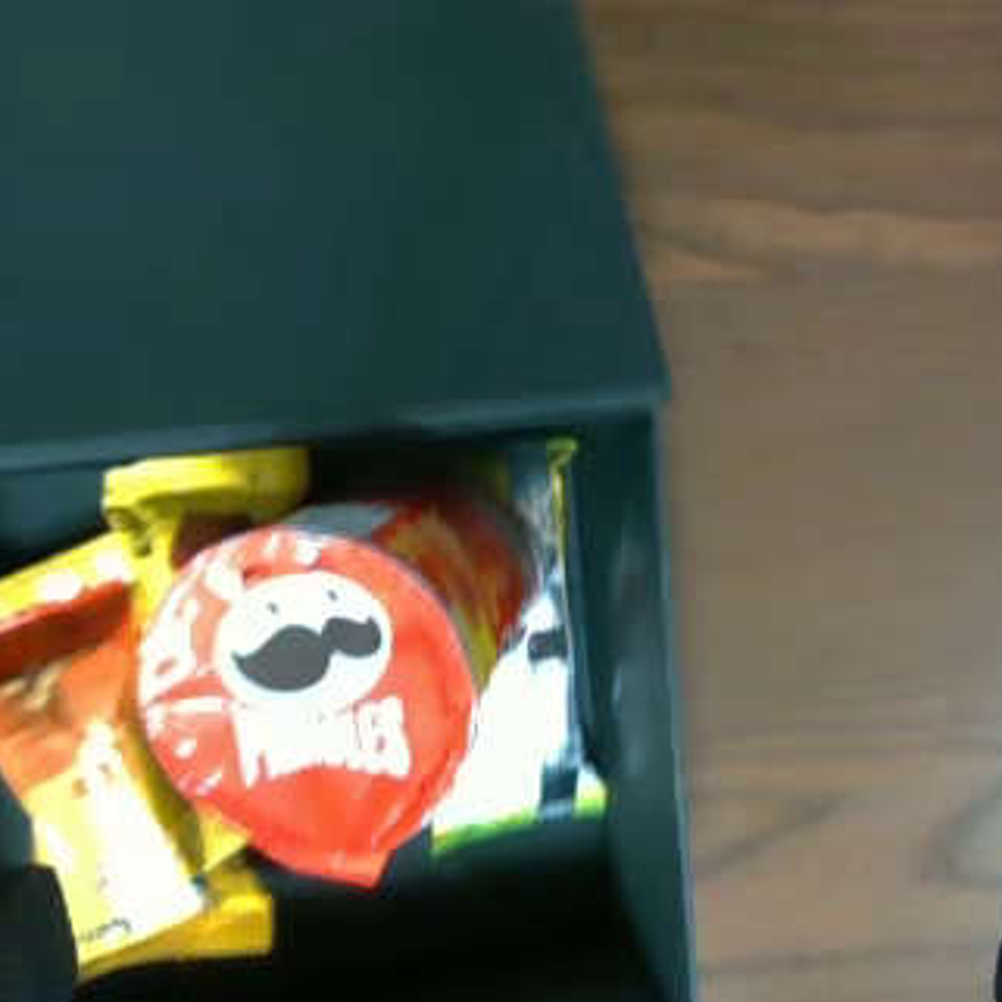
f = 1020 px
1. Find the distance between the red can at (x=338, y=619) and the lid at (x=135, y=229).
The direct distance between the red can at (x=338, y=619) and the lid at (x=135, y=229) works out to 10.3 cm.
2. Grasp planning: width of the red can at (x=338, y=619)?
The red can at (x=338, y=619) is roughly 6.6 cm across.
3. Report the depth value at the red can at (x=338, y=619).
The photo places the red can at (x=338, y=619) at a depth of 19.9 cm.
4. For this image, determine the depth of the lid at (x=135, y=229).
Seen from the camera, the lid at (x=135, y=229) lies at a depth of 22.5 cm.
